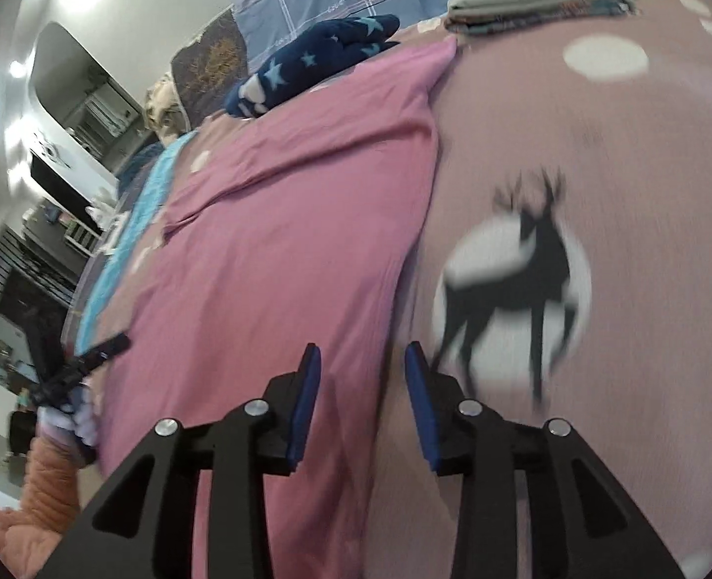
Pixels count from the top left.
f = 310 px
Q: Less than 2 m between the lens and the spot at pixel 226,30?
a) No b) Yes
A: b) Yes
Q: Less than 0.5 m between the lens and the spot at pixel 193,112?
a) Yes b) No
A: b) No
Q: Less than 0.1 m between the lens and the spot at pixel 276,359?
a) No b) Yes
A: a) No
Q: Less than 0.6 m between the lens and the spot at pixel 200,301?
a) Yes b) No
A: a) Yes
Q: Less than 0.4 m between the lens and the spot at pixel 203,221?
a) No b) Yes
A: b) Yes
Q: Less than 1.7 m between the lens and the spot at pixel 248,32?
a) No b) Yes
A: b) Yes
Q: Depth of the spot at pixel 576,202 from the viewer?
a) 0.374 m b) 0.103 m c) 0.197 m d) 0.711 m
A: b) 0.103 m
